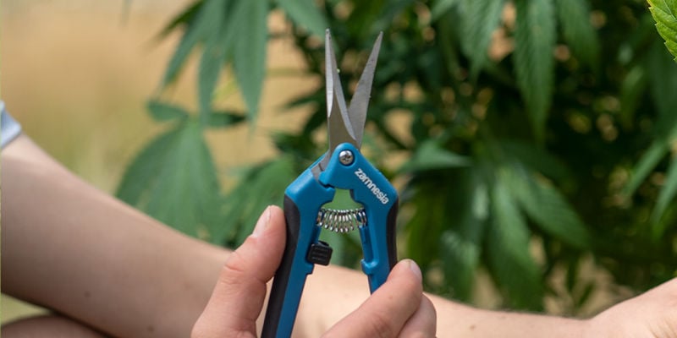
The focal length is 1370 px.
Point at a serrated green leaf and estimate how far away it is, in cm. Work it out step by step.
Pixel: (512, 253)
Opposite edges: (497, 182), (525, 308)
Size in pixels = √((525 - 497)² + (308 - 182)²) = 129 px
Real size ≈ 8.5 cm
Depth = focal length · real size / size in pixels = 1370 · 8.5 / 129 = 90.3 cm
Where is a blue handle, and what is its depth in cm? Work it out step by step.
Pixel: (375, 210)
Opposite edges: (346, 143), (387, 278)
Size in pixels = √((387 - 346)² + (278 - 143)²) = 141 px
Real size ≈ 5.8 cm
Depth = focal length · real size / size in pixels = 1370 · 5.8 / 141 = 56.4 cm
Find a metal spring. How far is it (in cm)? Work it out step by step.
Pixel: (341, 219)
Opposite edges: (316, 220), (366, 219)
Size in pixels = √((366 - 316)² + (220 - 219)²) = 50 px
Real size ≈ 2.0 cm
Depth = focal length · real size / size in pixels = 1370 · 2.0 / 50 = 54.8 cm
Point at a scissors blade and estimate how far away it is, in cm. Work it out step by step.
Pixel: (337, 102)
Opposite edges: (327, 29), (340, 143)
Size in pixels = √((340 - 327)² + (143 - 29)²) = 115 px
Real size ≈ 4.8 cm
Depth = focal length · real size / size in pixels = 1370 · 4.8 / 115 = 57.2 cm
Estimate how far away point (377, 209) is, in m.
0.562
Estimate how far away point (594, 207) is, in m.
0.986
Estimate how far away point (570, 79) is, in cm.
96.5
